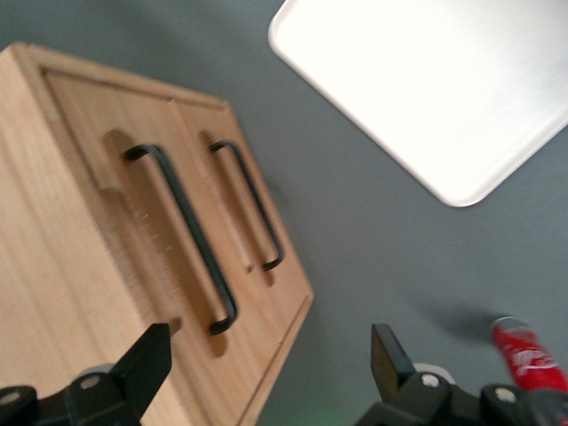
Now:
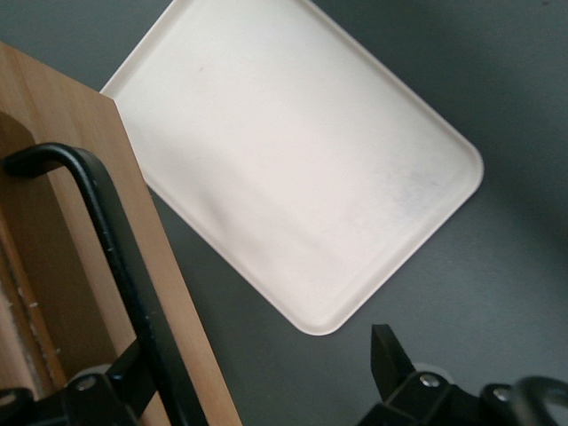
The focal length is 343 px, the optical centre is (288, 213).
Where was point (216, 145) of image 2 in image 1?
[383, 47]
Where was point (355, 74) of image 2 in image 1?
out of view
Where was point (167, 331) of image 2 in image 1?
on the gripper
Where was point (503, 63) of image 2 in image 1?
out of view
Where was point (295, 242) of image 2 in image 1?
[450, 129]
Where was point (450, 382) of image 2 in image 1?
on the gripper
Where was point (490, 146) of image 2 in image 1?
out of view
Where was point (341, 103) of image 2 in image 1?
out of view
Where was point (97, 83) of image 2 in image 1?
[277, 1]
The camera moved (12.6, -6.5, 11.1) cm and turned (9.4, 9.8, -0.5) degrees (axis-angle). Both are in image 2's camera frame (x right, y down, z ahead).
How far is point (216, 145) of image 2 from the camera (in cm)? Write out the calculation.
Match in image 1: (383, 47)
Lens distortion: small
With the camera's turn undone = (383, 47) rotated by (-9.4, -9.8, 0.5) degrees = (319, 116)
Disparity in x = 319 - 216 = 103 px
Pixels from centre = 319 - 288 = 31 px
Depth = (focal length * move right - pixels from centre * move ahead) / disparity = (343 * 12.6 - 31 * 11.1) / 103 = (4321.8 - 344.1) / 103 = 3977.7 / 103 = 38.6 cm
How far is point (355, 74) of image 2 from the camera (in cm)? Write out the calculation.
Match in image 1: out of view, so can't triangulate
Depth by eye: about 36.3 cm
